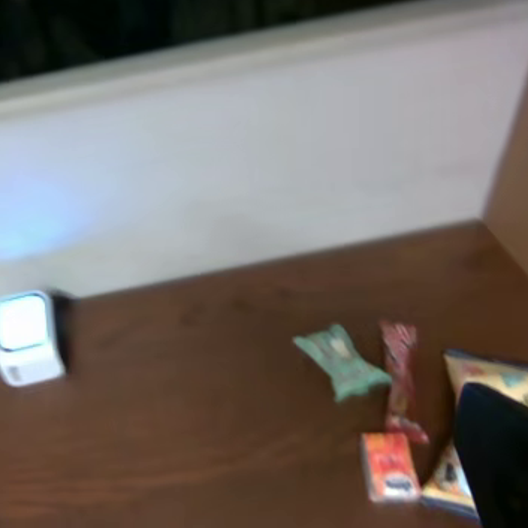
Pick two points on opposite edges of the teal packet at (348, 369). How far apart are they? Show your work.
Real size ~ 10.2 cm
Opposite edges: (322, 331), (365, 392)
Size in the image = sqrt((365 - 322)**2 + (392 - 331)**2) = 75 px
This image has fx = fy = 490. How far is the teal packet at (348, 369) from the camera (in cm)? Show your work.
Distance from the camera = focal length * real size / size in the image = 490 * 10.2 / 75 = 66.6 cm
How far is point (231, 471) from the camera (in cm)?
62.3
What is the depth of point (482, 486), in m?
0.085
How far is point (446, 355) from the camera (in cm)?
67.8
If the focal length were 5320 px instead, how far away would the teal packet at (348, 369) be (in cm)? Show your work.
Distance from the camera = focal length * real size / size in the image = 5320 * 10.2 / 75 = 723.5 cm
